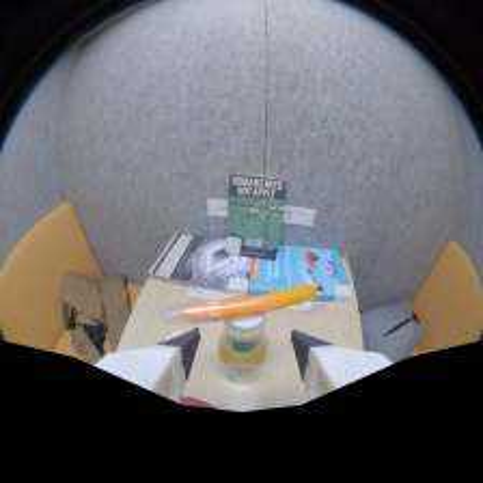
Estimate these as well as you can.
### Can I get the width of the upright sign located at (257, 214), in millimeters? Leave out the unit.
137

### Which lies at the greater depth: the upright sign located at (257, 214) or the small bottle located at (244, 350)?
upright sign

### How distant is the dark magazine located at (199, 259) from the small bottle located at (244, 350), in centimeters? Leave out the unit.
34.5

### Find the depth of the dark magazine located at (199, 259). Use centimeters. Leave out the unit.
49.6

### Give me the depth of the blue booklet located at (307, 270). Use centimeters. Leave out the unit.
46.5

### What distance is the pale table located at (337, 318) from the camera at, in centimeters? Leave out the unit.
37.0

